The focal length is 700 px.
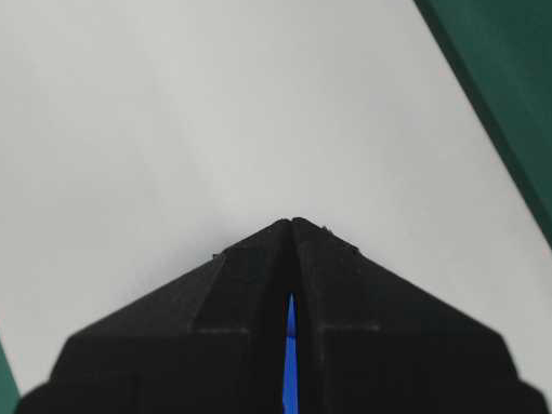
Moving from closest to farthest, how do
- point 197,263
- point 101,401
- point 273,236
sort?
point 101,401
point 273,236
point 197,263

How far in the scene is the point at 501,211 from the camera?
296 millimetres

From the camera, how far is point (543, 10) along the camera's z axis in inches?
12.60

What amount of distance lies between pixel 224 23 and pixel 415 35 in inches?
3.41

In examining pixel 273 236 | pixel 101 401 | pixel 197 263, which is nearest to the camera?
pixel 101 401

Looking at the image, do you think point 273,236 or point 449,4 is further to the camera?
point 449,4

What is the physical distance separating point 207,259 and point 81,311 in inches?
2.28

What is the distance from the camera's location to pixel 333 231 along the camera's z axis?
300 mm

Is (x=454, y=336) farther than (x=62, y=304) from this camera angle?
No

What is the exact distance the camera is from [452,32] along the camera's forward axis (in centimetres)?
32.2

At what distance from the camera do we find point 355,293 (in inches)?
3.84

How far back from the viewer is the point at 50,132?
1.053 ft

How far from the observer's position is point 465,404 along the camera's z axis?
0.229ft

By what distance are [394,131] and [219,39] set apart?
0.297ft

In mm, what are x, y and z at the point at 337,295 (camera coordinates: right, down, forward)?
(8, 12, 97)

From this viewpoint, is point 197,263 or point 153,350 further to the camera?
point 197,263

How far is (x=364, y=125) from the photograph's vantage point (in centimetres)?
30.9

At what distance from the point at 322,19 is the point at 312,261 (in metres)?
0.229

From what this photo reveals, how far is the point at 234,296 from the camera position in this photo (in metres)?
0.098

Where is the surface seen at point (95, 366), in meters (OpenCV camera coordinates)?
(-0.020, 0.017, 0.077)

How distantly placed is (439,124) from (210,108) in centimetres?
10.2

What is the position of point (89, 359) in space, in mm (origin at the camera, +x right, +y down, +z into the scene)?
(-21, 17, 78)

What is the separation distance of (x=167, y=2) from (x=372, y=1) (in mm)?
95
